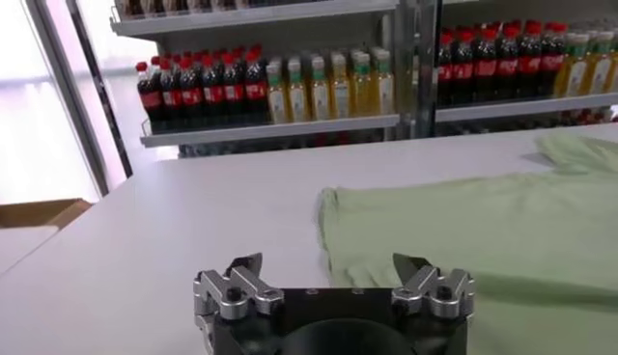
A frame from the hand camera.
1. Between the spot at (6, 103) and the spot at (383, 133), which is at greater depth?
I'd go with the spot at (6, 103).
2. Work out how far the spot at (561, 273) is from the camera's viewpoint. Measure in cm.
27.6 centimeters, roughly.
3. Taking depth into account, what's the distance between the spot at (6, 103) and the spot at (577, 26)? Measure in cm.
It's about 274.3 centimeters.
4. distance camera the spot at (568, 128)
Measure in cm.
That's 60.1 centimeters.
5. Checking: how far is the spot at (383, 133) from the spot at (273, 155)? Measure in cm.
Best guess: 81.5 centimeters.
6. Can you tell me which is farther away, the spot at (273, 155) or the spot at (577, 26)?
The spot at (577, 26), I'd say.
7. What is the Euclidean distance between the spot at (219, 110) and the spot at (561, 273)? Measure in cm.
I'd say 100.8 centimeters.
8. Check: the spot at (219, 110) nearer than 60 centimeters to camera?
no
